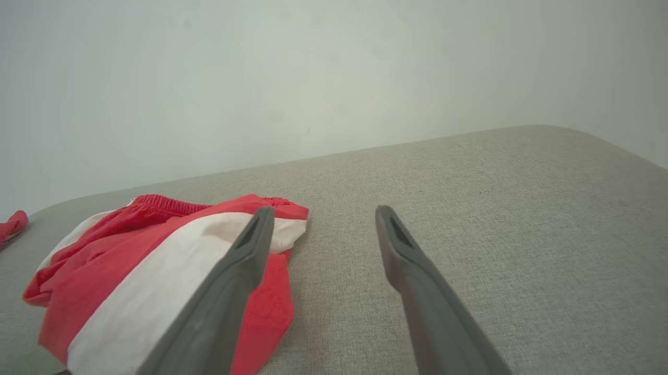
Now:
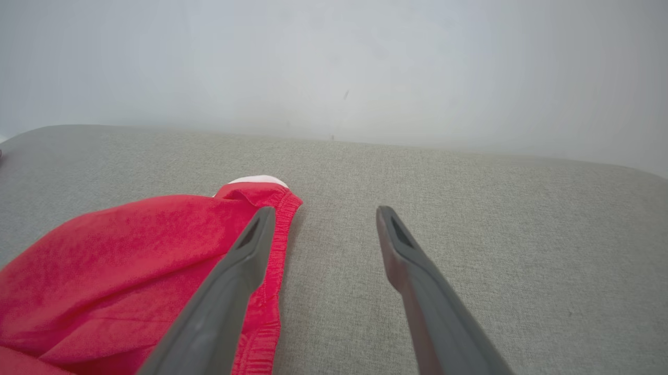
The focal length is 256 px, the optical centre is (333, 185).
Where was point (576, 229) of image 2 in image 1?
[482, 156]
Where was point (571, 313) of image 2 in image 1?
[481, 193]
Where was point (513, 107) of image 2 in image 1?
[434, 109]
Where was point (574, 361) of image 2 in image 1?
[487, 213]
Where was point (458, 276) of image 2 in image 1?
[403, 192]
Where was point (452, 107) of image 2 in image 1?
[391, 119]
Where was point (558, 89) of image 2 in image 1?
[459, 88]
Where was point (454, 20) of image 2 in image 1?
[372, 59]
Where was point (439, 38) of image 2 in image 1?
[365, 73]
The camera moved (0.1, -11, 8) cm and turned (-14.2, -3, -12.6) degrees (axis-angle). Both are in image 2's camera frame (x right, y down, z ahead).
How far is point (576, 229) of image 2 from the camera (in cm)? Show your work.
Match in image 1: (482, 156)
Lens distortion: too large to triangulate
Estimated depth ≈ 22.1 cm
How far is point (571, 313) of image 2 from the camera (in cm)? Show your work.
Match in image 1: (481, 193)
Lens distortion: too large to triangulate
Estimated depth ≈ 16.9 cm
